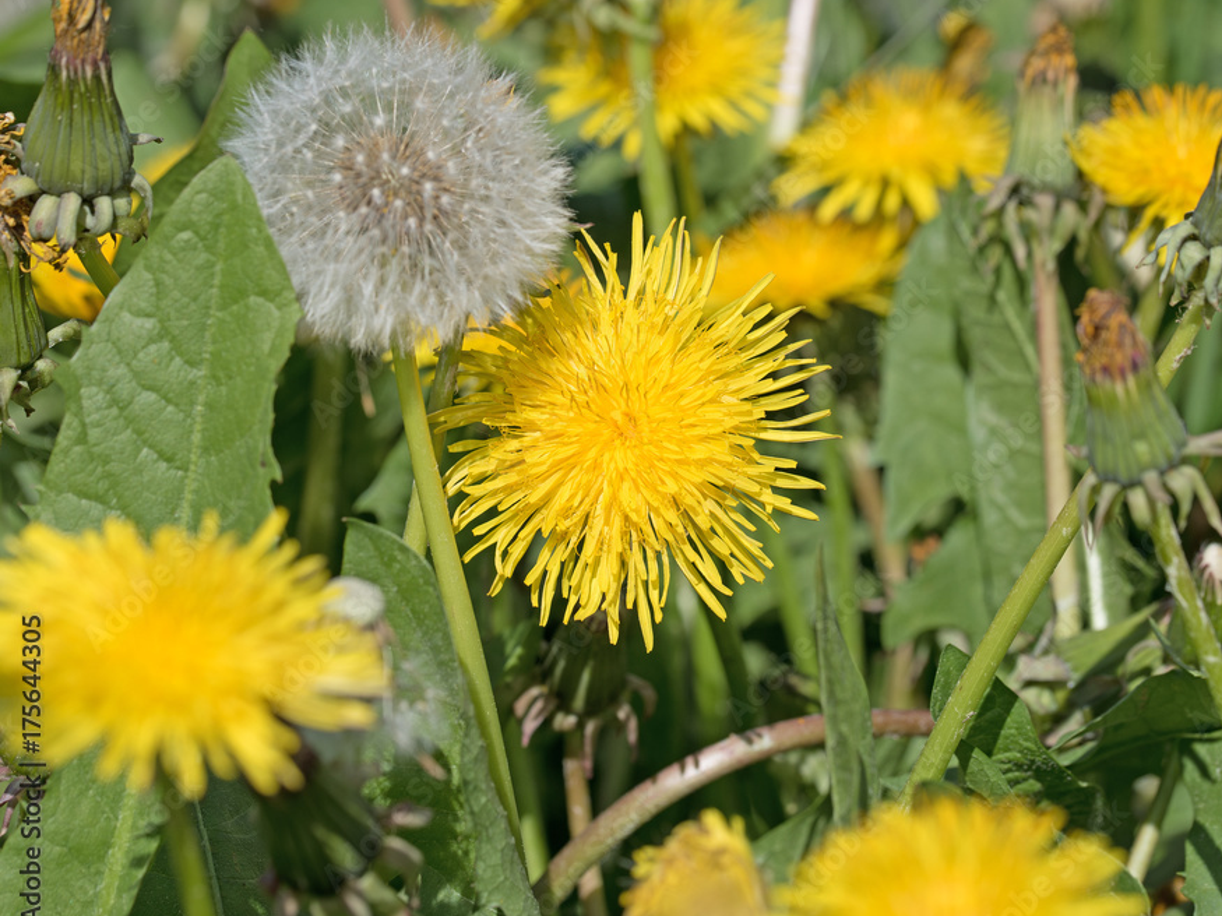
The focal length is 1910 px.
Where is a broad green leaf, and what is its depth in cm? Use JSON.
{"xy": [457, 743], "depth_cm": 21.2}
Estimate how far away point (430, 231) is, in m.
0.219
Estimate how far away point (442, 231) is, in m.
0.221
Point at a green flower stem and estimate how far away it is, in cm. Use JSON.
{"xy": [455, 582], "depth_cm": 21.7}
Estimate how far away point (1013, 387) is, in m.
0.309
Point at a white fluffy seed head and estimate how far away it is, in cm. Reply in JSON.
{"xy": [402, 185], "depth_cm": 22.0}
